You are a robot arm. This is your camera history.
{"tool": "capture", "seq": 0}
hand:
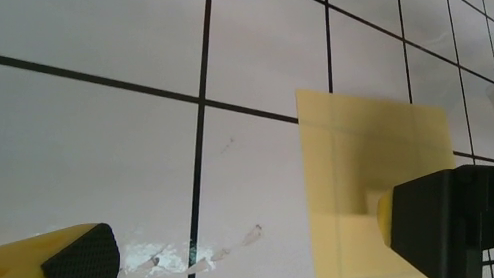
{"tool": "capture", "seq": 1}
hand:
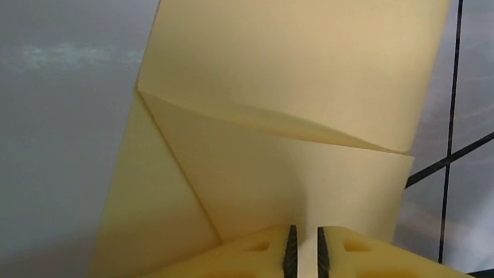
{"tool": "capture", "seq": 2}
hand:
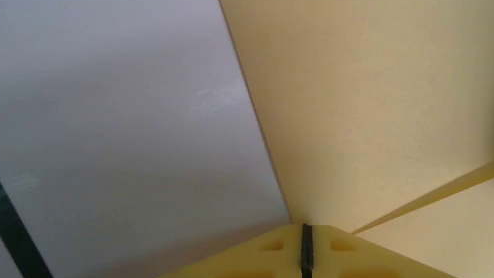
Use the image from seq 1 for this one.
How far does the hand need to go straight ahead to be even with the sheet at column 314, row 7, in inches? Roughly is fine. roughly 1 inch
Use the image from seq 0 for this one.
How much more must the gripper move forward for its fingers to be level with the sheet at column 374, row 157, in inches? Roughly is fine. roughly 7 inches
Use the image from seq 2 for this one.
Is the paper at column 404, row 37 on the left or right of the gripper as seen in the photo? right
